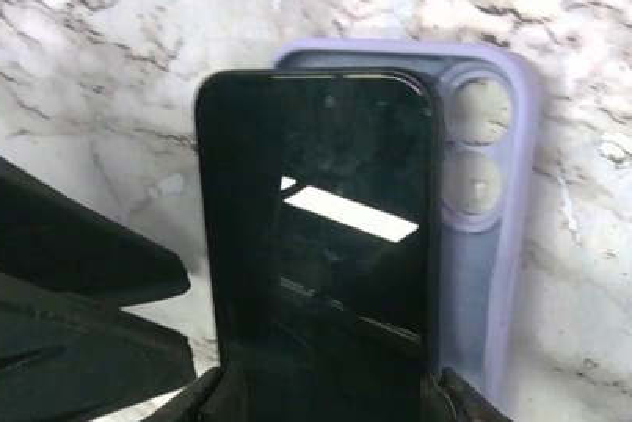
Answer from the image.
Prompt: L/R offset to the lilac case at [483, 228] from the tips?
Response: right 3.9 centimeters

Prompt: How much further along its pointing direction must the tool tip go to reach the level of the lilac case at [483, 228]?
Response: approximately 3.9 centimeters

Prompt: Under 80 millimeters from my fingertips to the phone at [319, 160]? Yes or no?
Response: yes

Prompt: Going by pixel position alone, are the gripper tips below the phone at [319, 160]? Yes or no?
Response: yes

